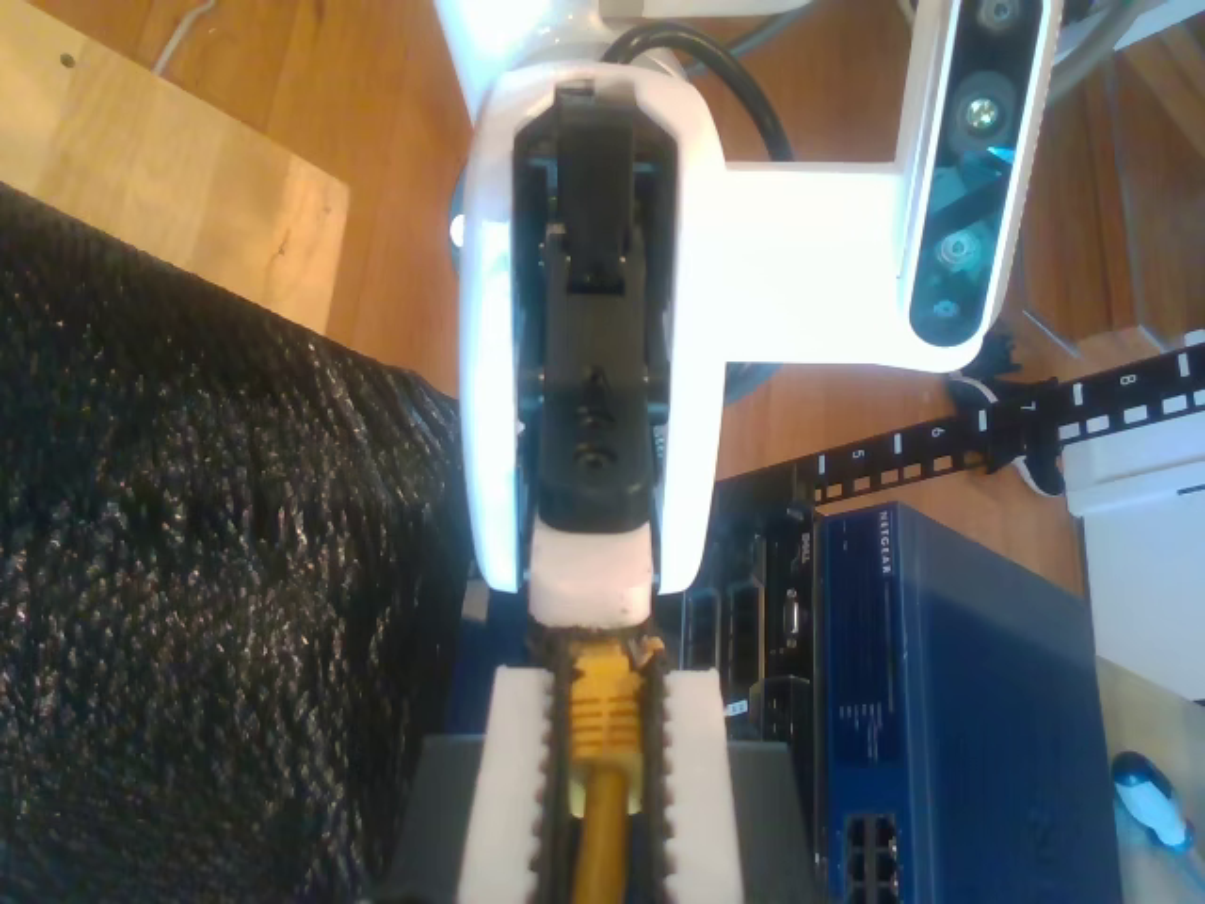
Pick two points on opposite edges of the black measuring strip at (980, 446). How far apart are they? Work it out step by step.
Actual size ≈ 2.9 cm
Endpoints: (970, 413), (988, 470)
Size in the image = sqrt((988 - 970)^2 + (470 - 413)^2) = 60 px
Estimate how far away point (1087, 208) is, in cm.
329.1
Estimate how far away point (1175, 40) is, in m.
3.46
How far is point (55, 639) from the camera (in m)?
0.47
